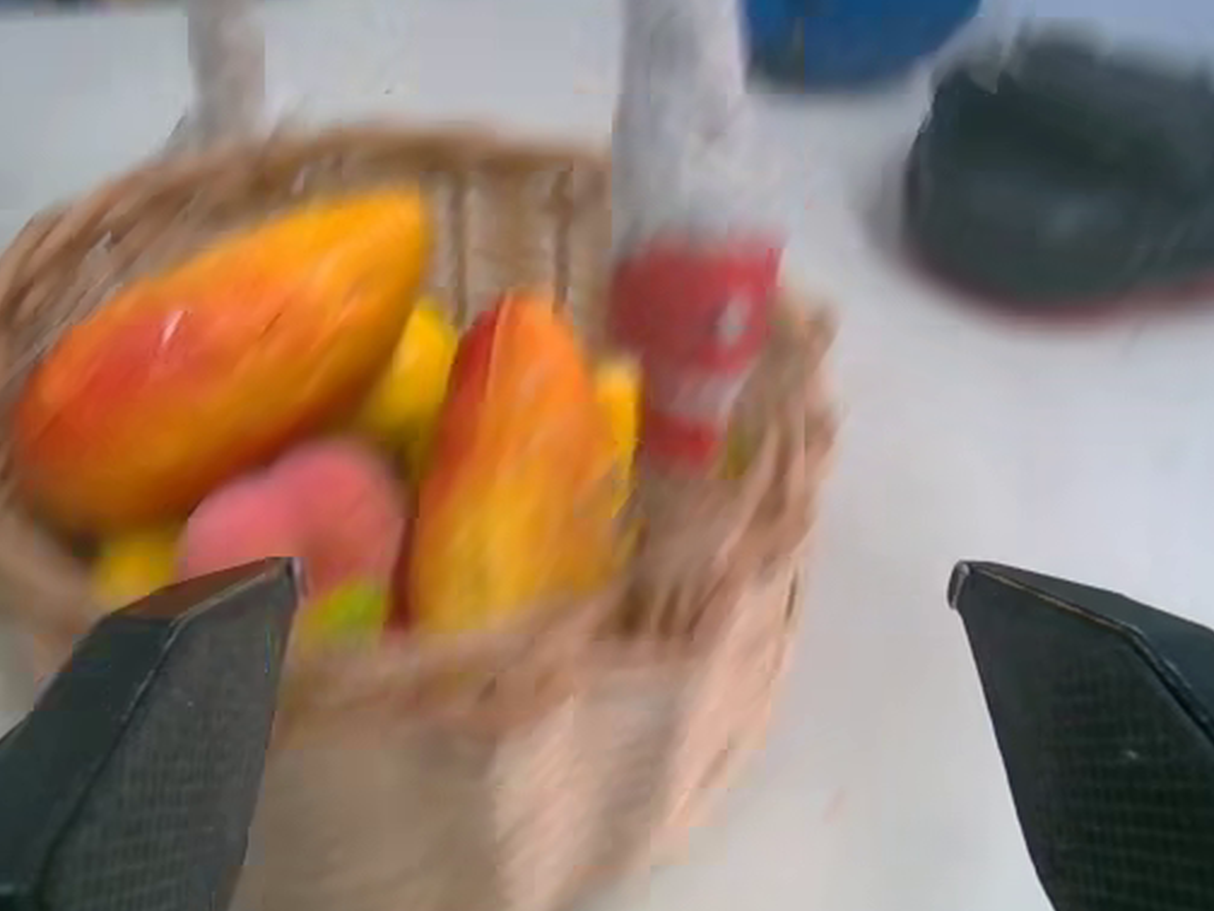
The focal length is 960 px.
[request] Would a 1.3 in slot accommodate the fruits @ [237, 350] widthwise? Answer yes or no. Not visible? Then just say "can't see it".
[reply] No.
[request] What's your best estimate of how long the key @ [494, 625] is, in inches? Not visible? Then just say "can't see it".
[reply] can't see it
